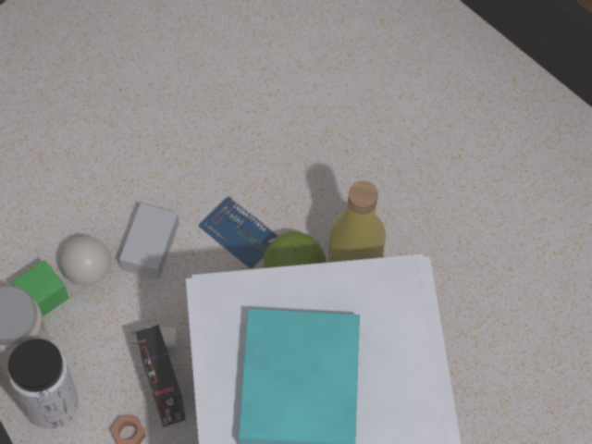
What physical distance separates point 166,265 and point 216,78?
0.26 m

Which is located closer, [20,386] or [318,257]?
[20,386]

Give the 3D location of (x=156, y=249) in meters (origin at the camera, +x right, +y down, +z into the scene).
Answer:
(-0.160, 0.031, 1.613)

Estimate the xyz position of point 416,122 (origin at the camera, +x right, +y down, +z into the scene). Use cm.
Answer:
(14.9, -12.3, 172.9)

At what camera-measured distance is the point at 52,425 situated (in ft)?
5.01

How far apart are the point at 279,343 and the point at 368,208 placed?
20.1cm

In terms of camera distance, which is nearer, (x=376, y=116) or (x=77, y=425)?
(x=77, y=425)

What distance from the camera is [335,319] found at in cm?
130.2

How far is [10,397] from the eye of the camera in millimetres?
1559

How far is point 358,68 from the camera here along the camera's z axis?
176.3 cm

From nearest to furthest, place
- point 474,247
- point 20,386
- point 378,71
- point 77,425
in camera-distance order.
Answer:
point 20,386
point 77,425
point 474,247
point 378,71

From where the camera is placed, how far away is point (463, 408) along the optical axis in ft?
5.13

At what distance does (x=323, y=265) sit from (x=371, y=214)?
0.355ft

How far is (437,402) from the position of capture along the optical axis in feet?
4.25

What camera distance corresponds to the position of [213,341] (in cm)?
131.9

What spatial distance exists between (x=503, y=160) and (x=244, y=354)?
0.55 metres

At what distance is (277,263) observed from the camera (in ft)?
5.17
